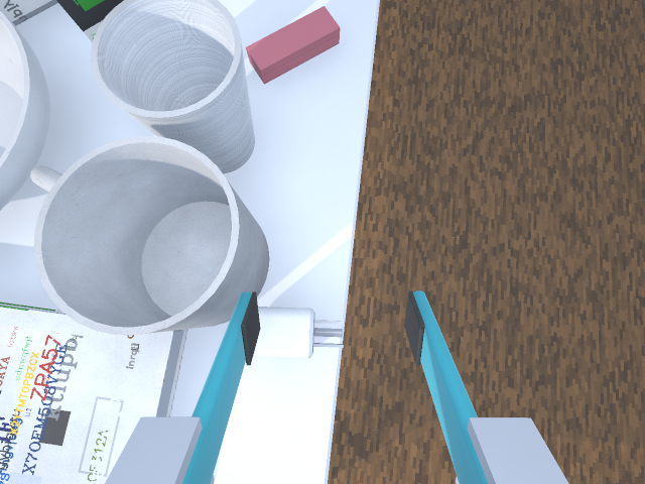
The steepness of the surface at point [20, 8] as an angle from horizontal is 90°.
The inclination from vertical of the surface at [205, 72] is 7°.
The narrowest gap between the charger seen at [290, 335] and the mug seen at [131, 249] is 0.7 centimeters.
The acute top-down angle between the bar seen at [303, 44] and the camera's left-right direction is 32°.
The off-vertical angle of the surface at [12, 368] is 90°.
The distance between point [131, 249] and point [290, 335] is 11.0 centimeters.
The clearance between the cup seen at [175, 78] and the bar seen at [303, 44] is 2.7 centimeters.
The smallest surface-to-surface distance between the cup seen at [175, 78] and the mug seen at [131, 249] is 0.8 centimeters.
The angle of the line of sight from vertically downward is 11°.
